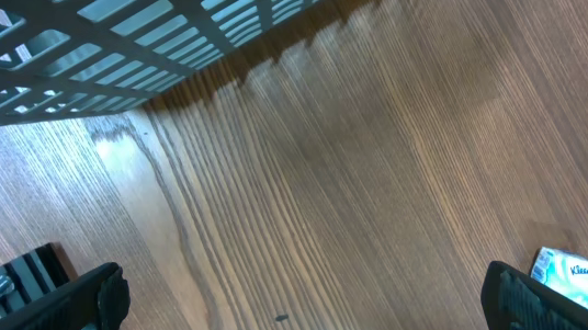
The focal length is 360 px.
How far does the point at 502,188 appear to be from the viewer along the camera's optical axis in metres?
0.336

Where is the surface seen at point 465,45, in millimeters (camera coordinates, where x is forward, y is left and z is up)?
(327, -163, 113)

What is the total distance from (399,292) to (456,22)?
0.868ft

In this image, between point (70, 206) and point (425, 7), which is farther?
point (70, 206)

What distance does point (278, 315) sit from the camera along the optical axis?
1.154ft

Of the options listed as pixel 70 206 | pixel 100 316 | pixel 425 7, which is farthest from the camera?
pixel 70 206

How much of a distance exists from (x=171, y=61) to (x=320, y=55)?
152mm

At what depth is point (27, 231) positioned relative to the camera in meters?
0.353

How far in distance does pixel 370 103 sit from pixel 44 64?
0.846 ft

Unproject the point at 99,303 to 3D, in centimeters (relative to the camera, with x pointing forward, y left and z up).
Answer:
(8.6, 4.6, -3.3)

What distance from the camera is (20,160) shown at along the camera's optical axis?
347 millimetres

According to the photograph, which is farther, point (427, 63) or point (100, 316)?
point (427, 63)

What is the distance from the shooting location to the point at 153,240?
0.350 meters

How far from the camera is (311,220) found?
13.53 inches

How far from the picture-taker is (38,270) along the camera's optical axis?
33.9cm

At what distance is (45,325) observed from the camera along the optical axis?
70mm

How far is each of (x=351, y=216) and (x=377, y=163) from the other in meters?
0.056

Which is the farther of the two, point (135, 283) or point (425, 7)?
point (135, 283)

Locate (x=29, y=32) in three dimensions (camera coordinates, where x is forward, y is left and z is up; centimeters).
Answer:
(11.6, 8.6, 4.3)

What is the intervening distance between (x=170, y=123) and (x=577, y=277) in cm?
39.8

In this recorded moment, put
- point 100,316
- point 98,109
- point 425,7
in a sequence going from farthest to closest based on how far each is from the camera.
point 425,7
point 98,109
point 100,316

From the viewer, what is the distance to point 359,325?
1.148 feet

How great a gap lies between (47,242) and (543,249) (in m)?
0.478
